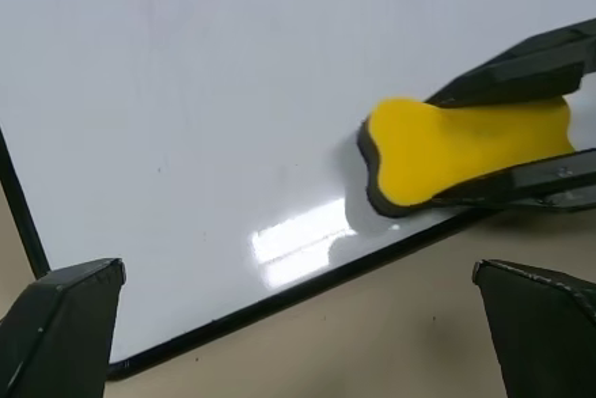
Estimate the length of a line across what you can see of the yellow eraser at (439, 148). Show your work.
Physical size ≈ 6.7 cm
Endpoints: (368, 162), (568, 124)
Size in pixels = sqrt((568 - 368)^2 + (162 - 124)^2) = 204 px
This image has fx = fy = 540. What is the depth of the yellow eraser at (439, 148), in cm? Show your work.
Distance = focal length * physical size / size in pixels = 540 * 6.7 / 204 = 17.7 cm
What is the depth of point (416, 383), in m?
0.15
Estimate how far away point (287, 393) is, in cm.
14.8
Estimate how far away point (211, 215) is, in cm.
17.0
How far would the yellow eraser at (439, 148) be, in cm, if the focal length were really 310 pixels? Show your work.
Distance = focal length * physical size / size in pixels = 310 * 6.7 / 204 = 10.2 cm
